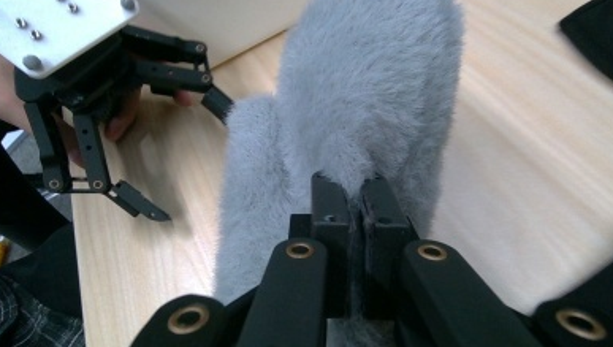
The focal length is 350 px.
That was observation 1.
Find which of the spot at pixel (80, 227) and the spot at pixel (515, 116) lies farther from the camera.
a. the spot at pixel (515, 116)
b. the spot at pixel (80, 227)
b.

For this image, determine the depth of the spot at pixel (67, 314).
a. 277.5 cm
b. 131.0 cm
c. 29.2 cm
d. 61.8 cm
c.

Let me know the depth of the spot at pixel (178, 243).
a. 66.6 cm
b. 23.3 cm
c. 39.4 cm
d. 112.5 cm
b.

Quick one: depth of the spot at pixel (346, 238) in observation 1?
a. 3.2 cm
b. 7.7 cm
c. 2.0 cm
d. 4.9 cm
b.

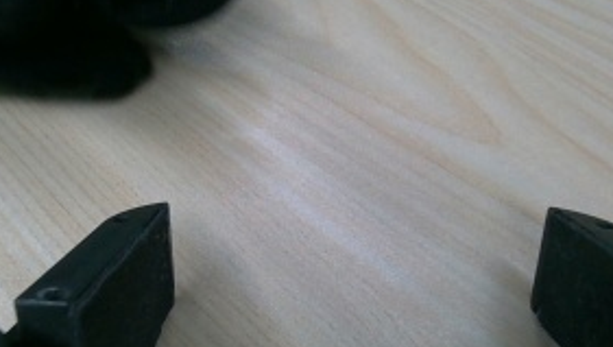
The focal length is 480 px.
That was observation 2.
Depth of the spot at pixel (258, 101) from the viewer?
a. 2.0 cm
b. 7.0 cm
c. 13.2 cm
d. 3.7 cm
c.

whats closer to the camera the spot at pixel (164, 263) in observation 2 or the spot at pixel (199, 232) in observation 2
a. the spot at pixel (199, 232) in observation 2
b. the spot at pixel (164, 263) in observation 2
b.

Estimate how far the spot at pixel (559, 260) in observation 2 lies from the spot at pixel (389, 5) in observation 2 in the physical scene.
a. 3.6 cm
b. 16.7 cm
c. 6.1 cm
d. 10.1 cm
d.

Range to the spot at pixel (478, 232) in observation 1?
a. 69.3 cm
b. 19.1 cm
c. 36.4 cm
b.

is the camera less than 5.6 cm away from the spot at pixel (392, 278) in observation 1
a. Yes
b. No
b.

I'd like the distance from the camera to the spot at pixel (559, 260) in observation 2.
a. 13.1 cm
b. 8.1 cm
b.

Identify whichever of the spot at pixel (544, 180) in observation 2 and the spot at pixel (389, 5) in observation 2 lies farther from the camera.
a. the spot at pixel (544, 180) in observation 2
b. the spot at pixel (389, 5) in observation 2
b.

